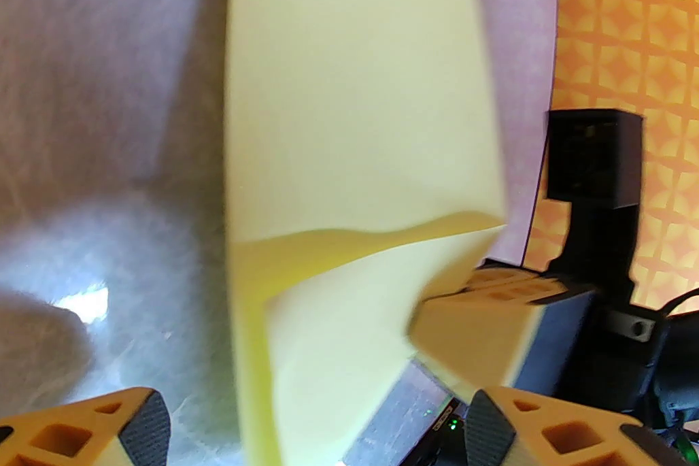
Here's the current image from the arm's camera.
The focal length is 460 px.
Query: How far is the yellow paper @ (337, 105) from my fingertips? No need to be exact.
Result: 4 in
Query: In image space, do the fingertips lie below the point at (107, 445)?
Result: no
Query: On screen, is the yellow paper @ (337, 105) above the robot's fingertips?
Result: yes
